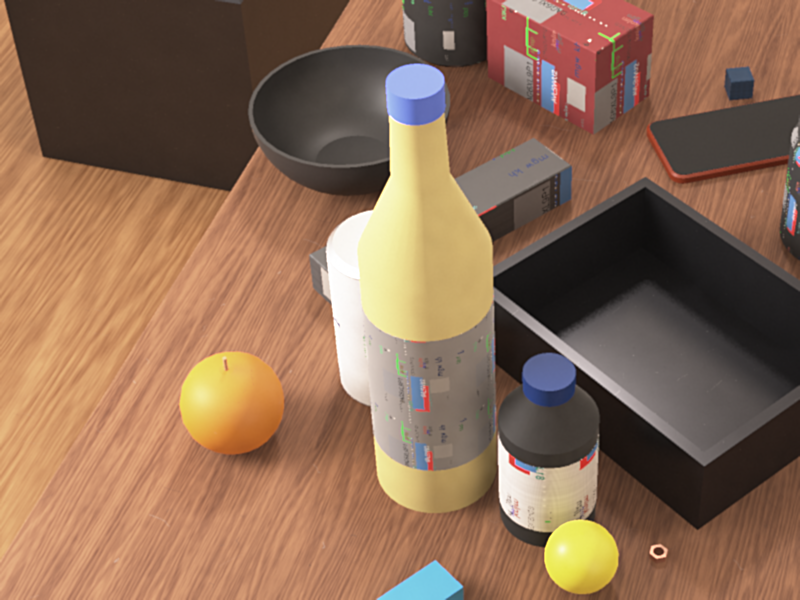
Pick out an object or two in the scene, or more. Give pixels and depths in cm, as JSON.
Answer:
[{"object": "bowl", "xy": [330, 118], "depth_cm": 134.1}, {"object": "bin", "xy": [664, 343], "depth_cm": 115.5}]

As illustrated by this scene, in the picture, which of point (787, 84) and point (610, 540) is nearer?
point (610, 540)

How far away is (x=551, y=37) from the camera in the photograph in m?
1.301

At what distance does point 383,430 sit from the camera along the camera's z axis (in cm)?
103.3

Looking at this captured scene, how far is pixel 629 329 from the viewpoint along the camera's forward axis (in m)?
1.167

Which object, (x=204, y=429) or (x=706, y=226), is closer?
(x=204, y=429)

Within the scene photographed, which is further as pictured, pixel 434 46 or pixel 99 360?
pixel 99 360

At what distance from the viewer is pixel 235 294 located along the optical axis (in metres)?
1.217

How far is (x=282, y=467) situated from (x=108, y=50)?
1.667m

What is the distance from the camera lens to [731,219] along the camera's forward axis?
4.092 ft

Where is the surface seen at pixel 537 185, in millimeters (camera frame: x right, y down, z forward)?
(99, -82, 1237)

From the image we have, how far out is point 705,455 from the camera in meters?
1.008

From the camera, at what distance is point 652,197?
118.7 centimetres

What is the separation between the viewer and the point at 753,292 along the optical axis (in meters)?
1.145

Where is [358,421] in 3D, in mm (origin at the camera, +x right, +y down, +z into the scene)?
(-27, 79, 1122)

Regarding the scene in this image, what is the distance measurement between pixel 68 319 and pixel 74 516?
153.1cm

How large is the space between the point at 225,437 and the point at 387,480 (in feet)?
0.343

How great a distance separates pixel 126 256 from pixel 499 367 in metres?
1.603
